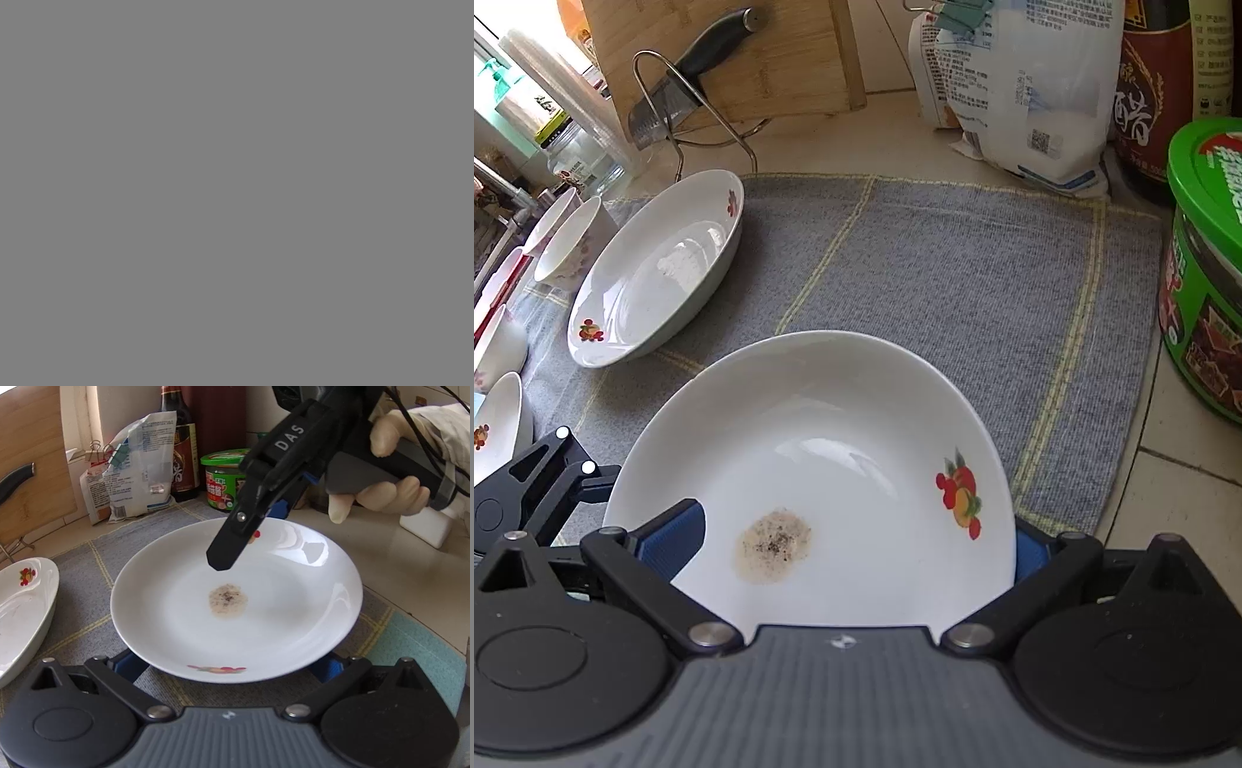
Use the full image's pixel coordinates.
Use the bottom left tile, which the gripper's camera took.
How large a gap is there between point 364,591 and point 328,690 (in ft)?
0.511

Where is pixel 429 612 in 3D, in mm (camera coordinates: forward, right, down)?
(174, 195, 33)

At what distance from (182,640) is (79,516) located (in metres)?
0.358

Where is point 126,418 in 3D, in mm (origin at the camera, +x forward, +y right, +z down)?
(316, -190, -285)

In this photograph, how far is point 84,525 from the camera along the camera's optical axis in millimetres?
327

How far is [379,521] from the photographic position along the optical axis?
0.325 meters

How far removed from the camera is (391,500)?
0.139m

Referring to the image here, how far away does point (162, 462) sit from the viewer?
30.0cm

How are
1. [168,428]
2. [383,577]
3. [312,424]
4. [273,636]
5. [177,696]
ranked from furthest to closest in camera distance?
[168,428] → [383,577] → [273,636] → [177,696] → [312,424]

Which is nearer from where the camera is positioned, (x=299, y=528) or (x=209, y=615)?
(x=209, y=615)

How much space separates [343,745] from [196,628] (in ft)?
0.411

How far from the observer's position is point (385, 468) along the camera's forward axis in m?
0.134

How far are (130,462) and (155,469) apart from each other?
4.1 cm

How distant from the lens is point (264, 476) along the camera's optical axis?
0.320 ft

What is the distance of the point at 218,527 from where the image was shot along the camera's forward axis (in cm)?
22.0

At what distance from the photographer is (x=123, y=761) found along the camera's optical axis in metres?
0.037

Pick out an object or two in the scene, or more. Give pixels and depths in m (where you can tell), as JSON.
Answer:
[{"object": "white plate", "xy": [278, 613], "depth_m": 0.167}, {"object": "brownish speckled stain", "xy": [227, 599], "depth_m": 0.178}, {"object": "deeper dish", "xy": [9, 620]}, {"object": "grey mat", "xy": [81, 579], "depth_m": 0.216}]

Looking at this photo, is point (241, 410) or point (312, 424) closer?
point (312, 424)
